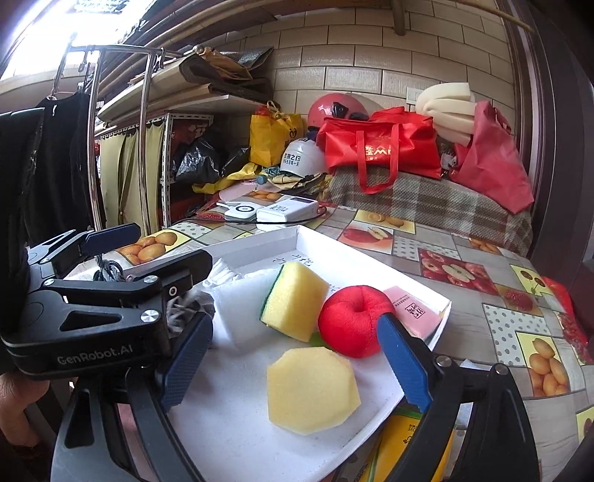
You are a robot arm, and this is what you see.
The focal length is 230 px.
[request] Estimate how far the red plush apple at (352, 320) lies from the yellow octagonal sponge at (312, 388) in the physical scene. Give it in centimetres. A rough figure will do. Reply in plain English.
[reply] My estimate is 6 centimetres.
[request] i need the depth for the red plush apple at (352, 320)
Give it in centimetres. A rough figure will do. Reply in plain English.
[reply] It's about 17 centimetres away.
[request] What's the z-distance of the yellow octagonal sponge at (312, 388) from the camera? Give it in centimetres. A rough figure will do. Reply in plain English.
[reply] Maybe 12 centimetres.
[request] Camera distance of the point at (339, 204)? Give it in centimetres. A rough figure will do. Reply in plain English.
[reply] The point at (339, 204) sits about 74 centimetres away.
